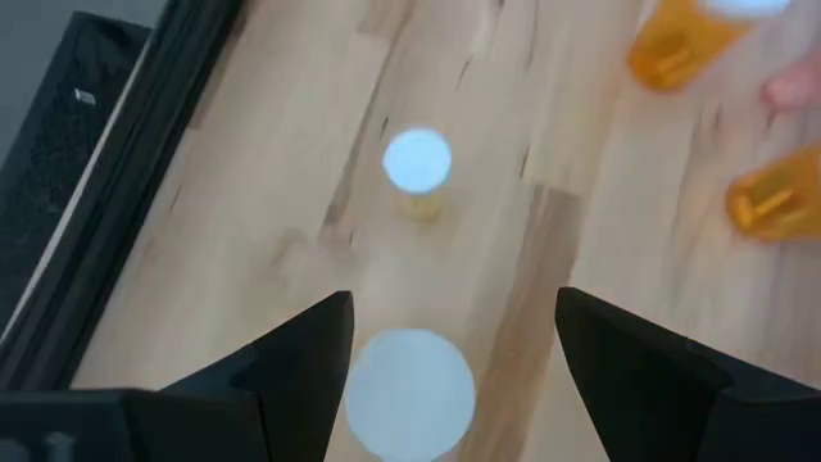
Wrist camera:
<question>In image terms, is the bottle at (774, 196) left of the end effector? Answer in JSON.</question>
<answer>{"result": false}</answer>
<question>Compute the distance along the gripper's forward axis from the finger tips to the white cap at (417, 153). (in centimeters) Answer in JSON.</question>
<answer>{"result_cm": 7}</answer>
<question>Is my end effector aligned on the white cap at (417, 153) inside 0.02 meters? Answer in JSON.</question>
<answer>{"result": false}</answer>
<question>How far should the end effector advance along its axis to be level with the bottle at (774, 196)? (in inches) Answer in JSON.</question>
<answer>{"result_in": 4}</answer>
